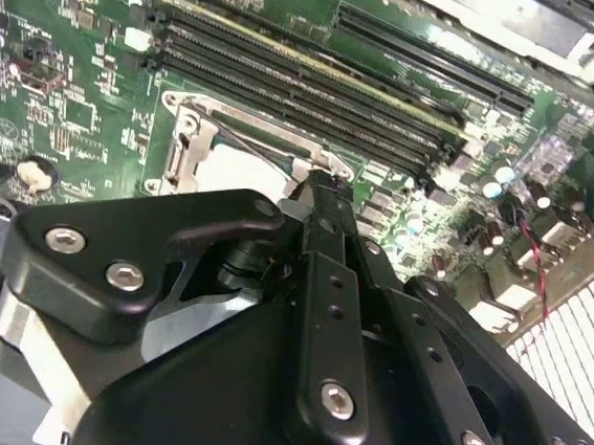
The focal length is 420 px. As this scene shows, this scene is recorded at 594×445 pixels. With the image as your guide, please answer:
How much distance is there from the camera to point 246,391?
2.59 inches

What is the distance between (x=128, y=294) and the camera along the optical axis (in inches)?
2.63

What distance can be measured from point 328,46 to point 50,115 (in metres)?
0.150

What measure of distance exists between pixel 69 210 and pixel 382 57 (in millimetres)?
144

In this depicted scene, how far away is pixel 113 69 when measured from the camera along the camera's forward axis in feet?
0.643

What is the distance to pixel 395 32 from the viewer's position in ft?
0.542

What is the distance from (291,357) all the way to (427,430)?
2.5cm

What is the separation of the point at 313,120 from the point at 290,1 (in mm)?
51

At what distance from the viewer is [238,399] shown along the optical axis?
6.4cm

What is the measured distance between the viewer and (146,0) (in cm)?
16.5

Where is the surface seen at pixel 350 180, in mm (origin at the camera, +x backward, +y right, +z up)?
(-214, 27, 21)

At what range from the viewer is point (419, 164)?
201 millimetres

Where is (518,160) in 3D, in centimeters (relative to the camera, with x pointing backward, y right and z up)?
(-19.5, 10.4, 2.9)

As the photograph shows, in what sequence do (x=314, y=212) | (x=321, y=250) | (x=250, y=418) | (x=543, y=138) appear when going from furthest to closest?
(x=543, y=138)
(x=314, y=212)
(x=321, y=250)
(x=250, y=418)

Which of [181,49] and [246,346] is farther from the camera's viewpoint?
[181,49]

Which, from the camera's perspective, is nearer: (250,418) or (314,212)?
(250,418)

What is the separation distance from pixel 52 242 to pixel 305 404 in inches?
1.91

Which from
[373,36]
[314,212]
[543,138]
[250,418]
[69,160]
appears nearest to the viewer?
[250,418]

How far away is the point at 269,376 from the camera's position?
0.070 metres

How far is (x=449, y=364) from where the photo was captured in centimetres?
8.3

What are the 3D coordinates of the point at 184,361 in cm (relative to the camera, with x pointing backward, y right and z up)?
(-6.5, -1.8, -2.2)

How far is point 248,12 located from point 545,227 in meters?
0.171

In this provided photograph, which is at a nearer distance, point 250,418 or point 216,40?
point 250,418
